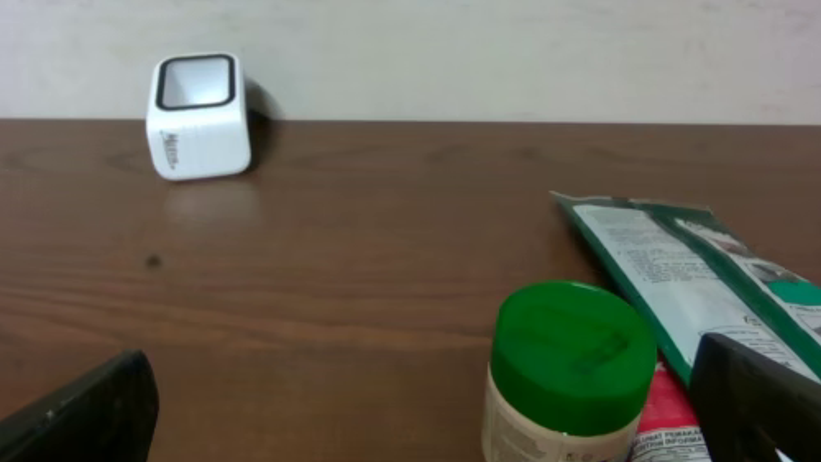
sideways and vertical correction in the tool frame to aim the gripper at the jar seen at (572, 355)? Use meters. right: 0.062, down: 0.072
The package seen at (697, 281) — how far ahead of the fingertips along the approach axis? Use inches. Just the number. 7.3
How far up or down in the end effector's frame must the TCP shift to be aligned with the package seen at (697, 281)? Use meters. down: 0.100
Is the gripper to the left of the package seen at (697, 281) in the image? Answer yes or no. yes
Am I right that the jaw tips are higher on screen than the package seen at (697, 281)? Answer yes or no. no
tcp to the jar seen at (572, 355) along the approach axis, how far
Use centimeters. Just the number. 9.1
